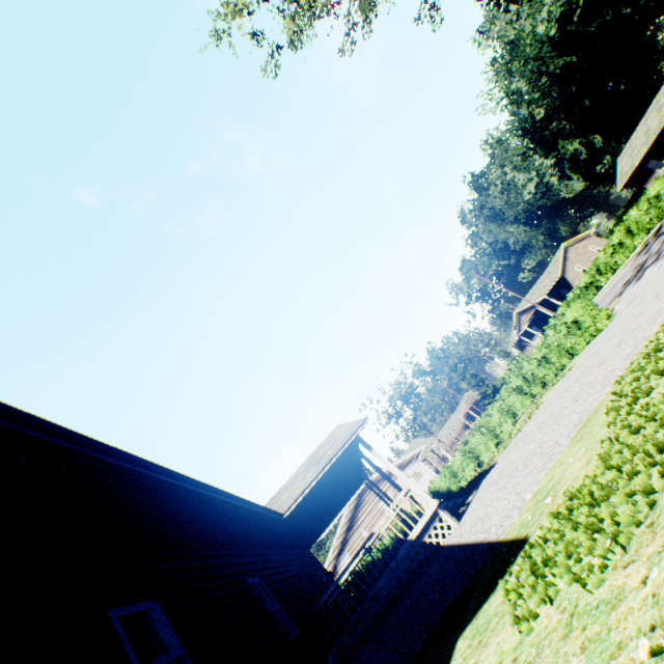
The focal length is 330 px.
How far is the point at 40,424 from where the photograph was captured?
3.01 m

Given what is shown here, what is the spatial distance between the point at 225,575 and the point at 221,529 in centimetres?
89

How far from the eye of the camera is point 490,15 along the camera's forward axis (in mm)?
50500

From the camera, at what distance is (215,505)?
6430 mm

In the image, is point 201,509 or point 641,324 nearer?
point 201,509

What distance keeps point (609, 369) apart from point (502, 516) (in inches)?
192

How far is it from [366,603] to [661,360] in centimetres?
999

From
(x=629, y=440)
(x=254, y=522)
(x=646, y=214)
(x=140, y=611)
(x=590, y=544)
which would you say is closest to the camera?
(x=590, y=544)

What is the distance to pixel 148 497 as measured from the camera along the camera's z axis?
4902 mm

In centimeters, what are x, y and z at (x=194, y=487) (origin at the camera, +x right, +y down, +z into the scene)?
(-231, 261, 558)

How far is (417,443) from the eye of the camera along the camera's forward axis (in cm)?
4012

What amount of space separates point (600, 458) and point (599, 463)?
11cm

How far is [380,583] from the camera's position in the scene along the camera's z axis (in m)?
9.95

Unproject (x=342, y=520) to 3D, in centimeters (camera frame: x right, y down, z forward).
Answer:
(81, 1398, 2464)

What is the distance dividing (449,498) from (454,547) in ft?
52.8

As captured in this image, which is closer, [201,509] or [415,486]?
[201,509]

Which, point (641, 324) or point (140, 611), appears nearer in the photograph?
point (140, 611)

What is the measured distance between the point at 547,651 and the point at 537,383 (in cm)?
2640

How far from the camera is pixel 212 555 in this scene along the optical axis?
7539 mm

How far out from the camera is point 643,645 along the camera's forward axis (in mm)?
1730

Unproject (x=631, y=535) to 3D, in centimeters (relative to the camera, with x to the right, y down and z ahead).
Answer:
(217, 148, 240)

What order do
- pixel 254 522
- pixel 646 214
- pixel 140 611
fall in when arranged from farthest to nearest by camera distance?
pixel 646 214 > pixel 254 522 > pixel 140 611

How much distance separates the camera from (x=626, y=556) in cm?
236
